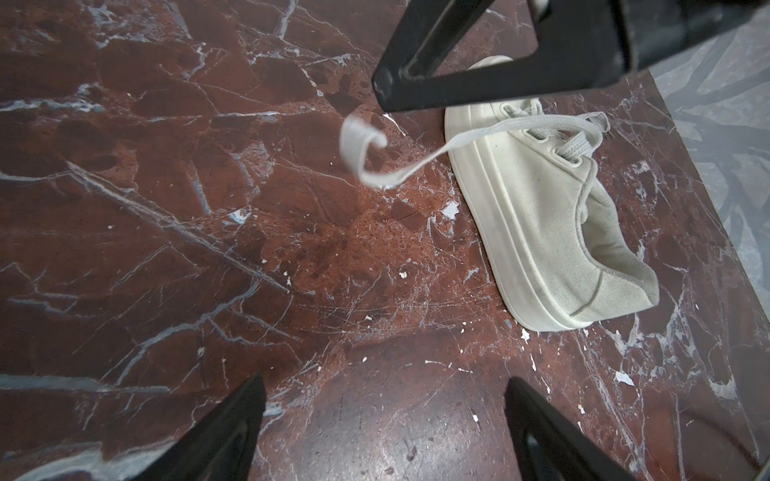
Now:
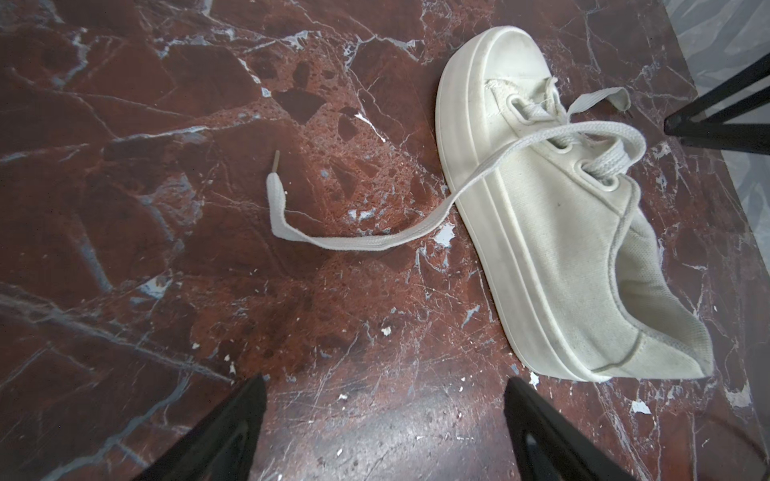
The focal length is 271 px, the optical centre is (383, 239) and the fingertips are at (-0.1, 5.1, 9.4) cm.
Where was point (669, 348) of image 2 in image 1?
[622, 281]
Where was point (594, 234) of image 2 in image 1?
[564, 197]
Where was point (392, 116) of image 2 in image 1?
[411, 118]
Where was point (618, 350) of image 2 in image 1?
[587, 290]
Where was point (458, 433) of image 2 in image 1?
[459, 365]
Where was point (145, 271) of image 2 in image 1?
[233, 204]
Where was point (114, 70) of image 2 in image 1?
[221, 70]
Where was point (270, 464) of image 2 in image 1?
[313, 357]
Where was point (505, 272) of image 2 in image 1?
[499, 237]
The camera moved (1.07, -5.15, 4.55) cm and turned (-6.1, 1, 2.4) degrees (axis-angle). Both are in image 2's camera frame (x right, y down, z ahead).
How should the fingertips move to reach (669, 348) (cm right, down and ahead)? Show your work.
Match in image 1: (622, 281)
Lens distortion: small
Corrected for the turn = (622, 281) rotated by (6.1, -1, -2.4) degrees = (613, 242)
Parallax in y = 242 - 348 = -106 px
Pixels from centre = 242 - 239 = 3 px
Depth = (focal length · move down - pixels from centre · move ahead) / parallax = (271 · (-5.15) - 3 · 4.55) / (-106) = (-1395.65 - 13.65) / (-106) = -1409.3 / (-106) = 13.3 cm
Right of the camera ≈ 14.1 cm
Down from the camera ≈ 5.1 cm
From the fingertips = (right, down, depth) - fingertips = (14.1, 5.1, 13.3) - (-0.1, 5.1, 9.4) = (14.2, 0.0, 3.9) cm
Would closing now pinch that exact spot? no
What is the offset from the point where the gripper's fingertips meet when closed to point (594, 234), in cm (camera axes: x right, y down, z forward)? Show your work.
Match in image 1: (564, 197)
Lens distortion: small
Corrected for the turn = (564, 197) rotated by (6.1, -1, -2.4) degrees = (559, 160)
Parallax in y = 160 - 234 = -74 px
Pixels from centre = 160 - 239 = -79 px
Depth = (focal length · move down - pixels from centre · move ahead) / parallax = (271 · (-5.15) - (-79) · 4.55) / (-74) = (-1395.65 - (-359.45)) / (-74) = -1036.2 / (-74) = 14.0 cm
Right of the camera = (x - centre x) · depth / focal length = (594 - 383) · 14.0 / 271 = 10.9 cm
Down from the camera = (y - centre y) · depth / focal length = (234 - 239) · 14.0 / 271 = -0.3 cm
From the fingertips = (right, down, depth) - fingertips = (10.9, -0.3, 14.0) - (-0.1, 5.1, 9.4) = (11.0, -5.4, 4.6) cm
Would closing now pinch that exact spot? no
